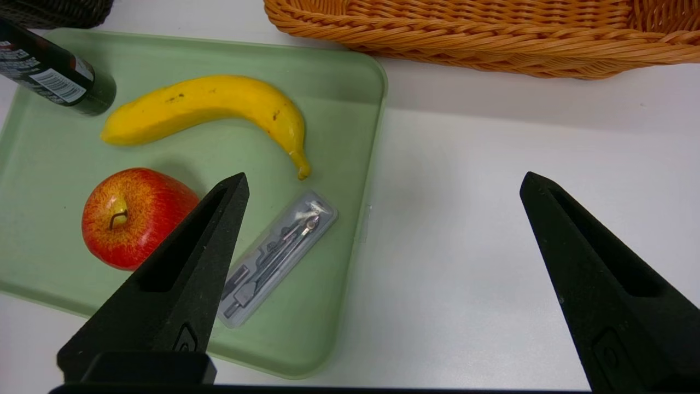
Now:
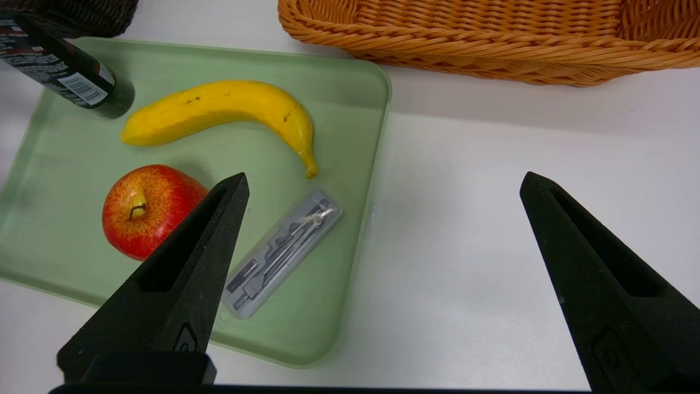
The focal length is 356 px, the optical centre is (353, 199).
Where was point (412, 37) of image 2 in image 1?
[408, 29]
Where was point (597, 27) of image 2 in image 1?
[607, 14]
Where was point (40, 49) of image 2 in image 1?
[7, 44]
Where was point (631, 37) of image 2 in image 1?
[643, 26]
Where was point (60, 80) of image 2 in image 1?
[32, 76]
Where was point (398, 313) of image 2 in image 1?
[396, 321]
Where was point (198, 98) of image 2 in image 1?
[181, 95]
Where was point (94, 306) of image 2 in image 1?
[83, 316]
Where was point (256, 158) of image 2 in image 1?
[245, 158]
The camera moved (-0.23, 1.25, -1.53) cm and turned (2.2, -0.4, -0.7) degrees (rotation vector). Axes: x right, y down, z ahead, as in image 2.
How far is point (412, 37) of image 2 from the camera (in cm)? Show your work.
Match in image 1: (408, 29)
Lens distortion: small
Corrected for the turn = (408, 29) rotated by (-2.2, 0.4, 0.7) degrees = (412, 46)
Disparity in y = 46 - 37 = 9 px, too small to triangulate
Depth: about 23.9 cm
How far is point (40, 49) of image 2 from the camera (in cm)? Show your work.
Match in image 1: (7, 44)
Lens distortion: small
Corrected for the turn = (7, 44) rotated by (-2.2, 0.4, 0.7) degrees = (19, 57)
Disparity in x = 19 - 40 = -21 px
Pixels from centre = 19 - 353 = -334 px
Depth = (focal length * move right - pixels from centre * move ahead) / disparity = (356 * (-0.23) - (-334) * (-1.53)) / (-21) = (-81.88 - 511.02) / (-21) = -592.9 / (-21) = 28.2 cm
